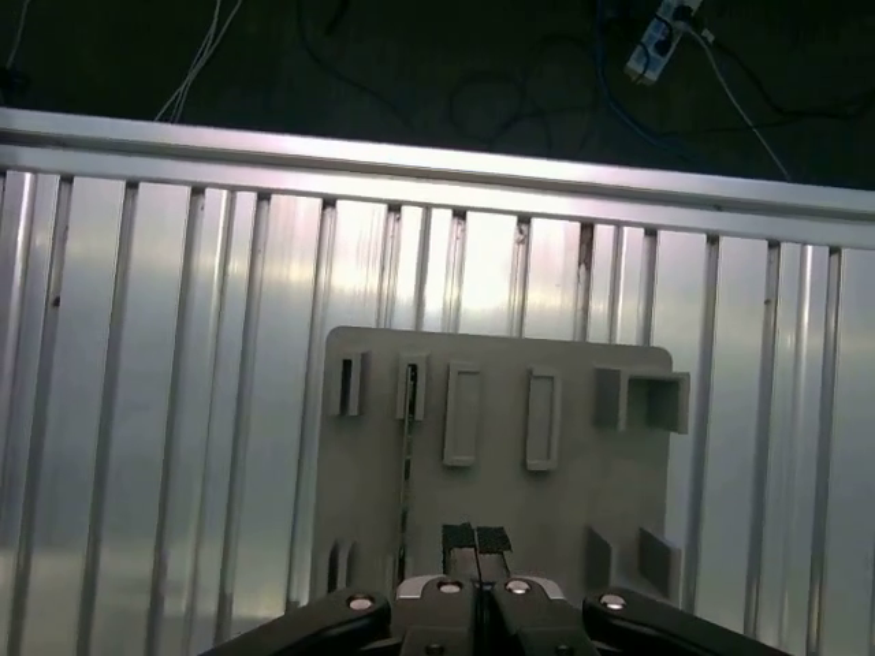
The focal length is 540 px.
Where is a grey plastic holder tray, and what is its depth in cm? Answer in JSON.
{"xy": [539, 436], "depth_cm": 31.1}
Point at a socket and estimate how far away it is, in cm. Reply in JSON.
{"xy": [645, 64], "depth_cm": 118.8}
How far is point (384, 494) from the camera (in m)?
0.315
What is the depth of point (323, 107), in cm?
118.6
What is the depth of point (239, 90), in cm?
118.4
